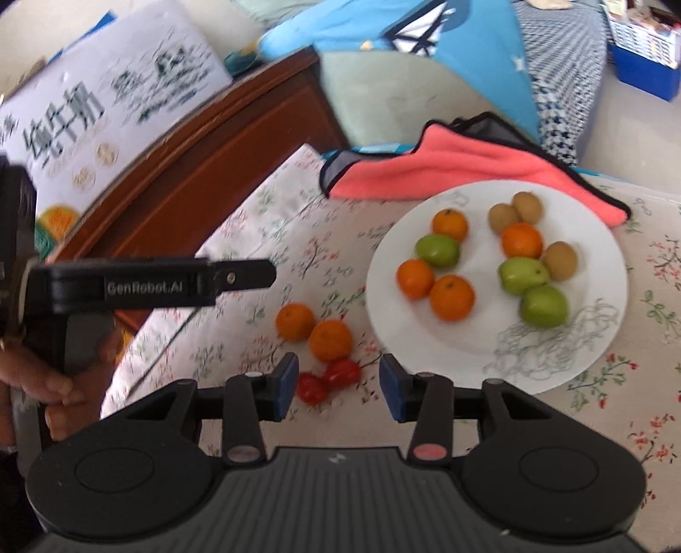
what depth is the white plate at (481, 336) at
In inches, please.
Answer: 7.6 inches
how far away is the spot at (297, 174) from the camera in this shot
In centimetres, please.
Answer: 42.6 centimetres
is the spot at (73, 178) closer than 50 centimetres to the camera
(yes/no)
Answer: Yes
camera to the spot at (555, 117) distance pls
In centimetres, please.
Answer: 30.0 centimetres
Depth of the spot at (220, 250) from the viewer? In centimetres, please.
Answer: 38.6 centimetres
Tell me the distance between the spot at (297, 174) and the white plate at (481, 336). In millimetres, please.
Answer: 337 millimetres
